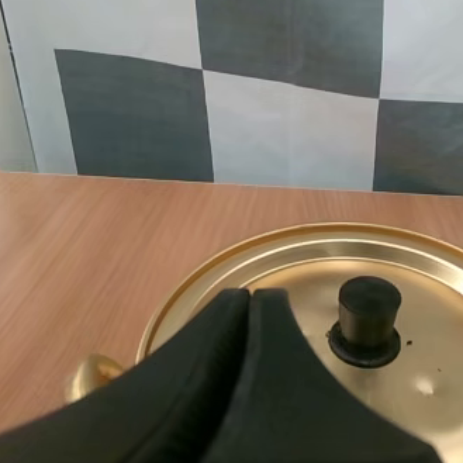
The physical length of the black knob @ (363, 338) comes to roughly 0.036 m.
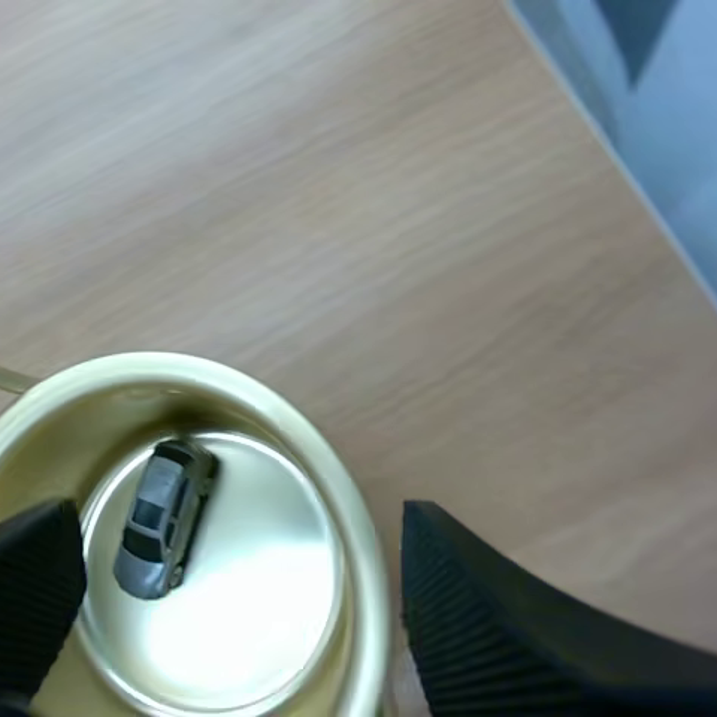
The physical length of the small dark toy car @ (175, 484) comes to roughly 0.069 m.
